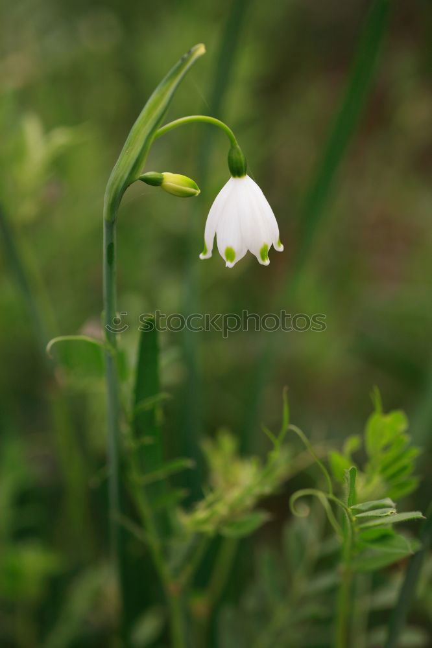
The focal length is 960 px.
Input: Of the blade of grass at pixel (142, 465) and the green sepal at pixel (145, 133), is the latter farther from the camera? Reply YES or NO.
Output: NO
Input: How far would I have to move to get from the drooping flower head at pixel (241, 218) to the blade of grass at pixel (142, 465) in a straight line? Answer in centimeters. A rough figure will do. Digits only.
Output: 8
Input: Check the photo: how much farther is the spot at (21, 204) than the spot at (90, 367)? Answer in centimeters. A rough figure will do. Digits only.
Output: 6
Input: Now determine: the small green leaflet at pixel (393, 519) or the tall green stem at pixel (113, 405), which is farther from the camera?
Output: tall green stem
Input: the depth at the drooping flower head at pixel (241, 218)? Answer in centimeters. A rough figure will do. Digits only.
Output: 23
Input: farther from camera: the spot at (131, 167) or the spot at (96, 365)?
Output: spot at (96, 365)
